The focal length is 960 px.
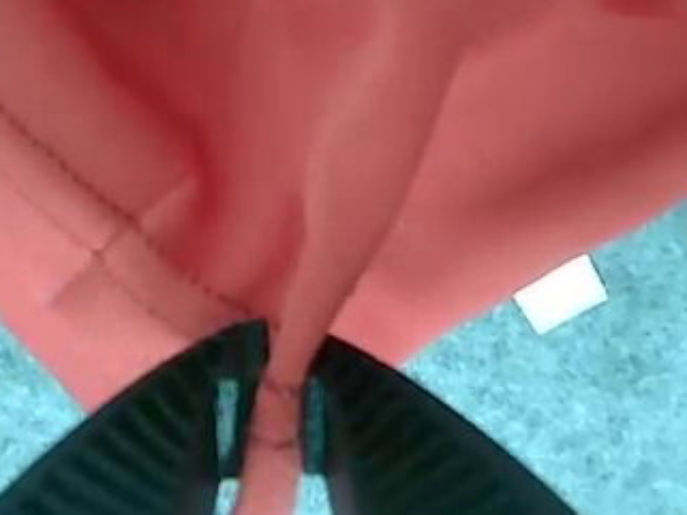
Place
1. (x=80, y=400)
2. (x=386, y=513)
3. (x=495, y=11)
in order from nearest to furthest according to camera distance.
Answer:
1. (x=386, y=513)
2. (x=495, y=11)
3. (x=80, y=400)

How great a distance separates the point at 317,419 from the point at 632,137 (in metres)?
0.069

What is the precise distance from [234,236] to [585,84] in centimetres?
5.9

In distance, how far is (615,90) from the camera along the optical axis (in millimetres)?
148

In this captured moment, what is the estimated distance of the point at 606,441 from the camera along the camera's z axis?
0.622 feet

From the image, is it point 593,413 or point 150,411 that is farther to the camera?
point 593,413

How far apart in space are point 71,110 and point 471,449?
0.078 meters

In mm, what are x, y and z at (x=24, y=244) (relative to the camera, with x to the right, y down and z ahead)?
(-49, -2, 149)

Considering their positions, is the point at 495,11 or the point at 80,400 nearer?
the point at 495,11

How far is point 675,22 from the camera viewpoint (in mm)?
143

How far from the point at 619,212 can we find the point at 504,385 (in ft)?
0.148

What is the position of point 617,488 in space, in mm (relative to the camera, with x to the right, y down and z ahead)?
(54, 45, 194)

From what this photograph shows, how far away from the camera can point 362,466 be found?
0.344 ft

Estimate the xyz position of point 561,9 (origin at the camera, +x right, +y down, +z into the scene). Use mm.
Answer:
(33, -37, 143)

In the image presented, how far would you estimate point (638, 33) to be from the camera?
0.475ft

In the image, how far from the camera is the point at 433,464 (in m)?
0.102

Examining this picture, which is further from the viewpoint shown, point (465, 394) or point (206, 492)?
point (465, 394)

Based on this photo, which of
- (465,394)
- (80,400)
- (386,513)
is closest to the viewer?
(386,513)

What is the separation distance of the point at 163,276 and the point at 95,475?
0.052 metres

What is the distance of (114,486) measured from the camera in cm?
9.9

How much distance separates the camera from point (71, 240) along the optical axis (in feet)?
0.478

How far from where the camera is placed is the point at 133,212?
0.475ft

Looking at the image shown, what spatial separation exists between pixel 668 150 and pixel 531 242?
0.084 ft
